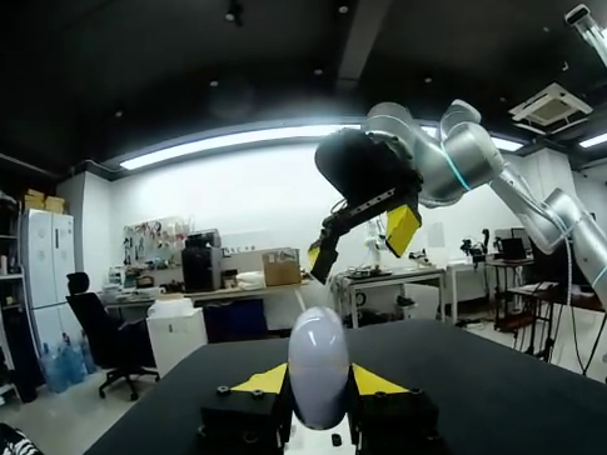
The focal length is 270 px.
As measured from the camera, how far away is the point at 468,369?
327mm

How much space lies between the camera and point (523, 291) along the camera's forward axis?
0.775m

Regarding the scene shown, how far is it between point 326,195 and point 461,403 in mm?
3060

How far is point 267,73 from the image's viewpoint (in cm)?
278.2

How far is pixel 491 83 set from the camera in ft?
8.714

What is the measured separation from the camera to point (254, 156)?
3360mm

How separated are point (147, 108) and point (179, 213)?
1584 millimetres

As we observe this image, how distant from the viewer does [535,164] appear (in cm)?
310.8

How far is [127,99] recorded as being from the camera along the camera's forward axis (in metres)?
2.579

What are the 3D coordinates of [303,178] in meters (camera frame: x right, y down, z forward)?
(-0.005, -0.623, 3.287)

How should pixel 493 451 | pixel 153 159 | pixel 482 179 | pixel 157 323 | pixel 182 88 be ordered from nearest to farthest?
pixel 493 451 → pixel 482 179 → pixel 157 323 → pixel 182 88 → pixel 153 159

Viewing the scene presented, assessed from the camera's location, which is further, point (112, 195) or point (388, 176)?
point (112, 195)

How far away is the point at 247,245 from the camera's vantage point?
3136mm

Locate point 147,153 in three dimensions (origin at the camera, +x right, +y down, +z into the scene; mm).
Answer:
(-2011, -1027, 2894)

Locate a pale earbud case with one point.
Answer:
(318, 350)

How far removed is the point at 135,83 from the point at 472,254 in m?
4.557

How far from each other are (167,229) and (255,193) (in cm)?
128.3

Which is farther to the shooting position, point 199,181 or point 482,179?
point 199,181
